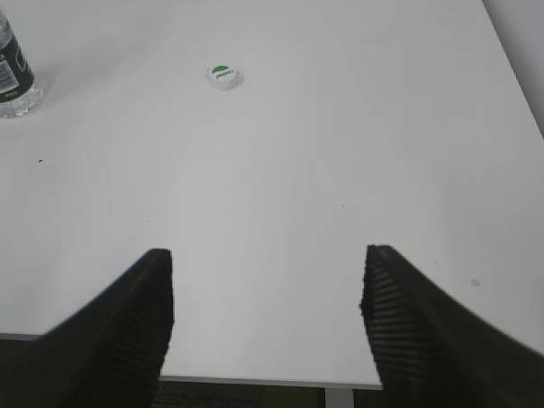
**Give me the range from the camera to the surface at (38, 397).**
6.1 cm.

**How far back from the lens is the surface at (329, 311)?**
37.6 cm.

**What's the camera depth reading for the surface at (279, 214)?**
42.6 cm.

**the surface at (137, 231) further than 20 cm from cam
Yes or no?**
Yes.

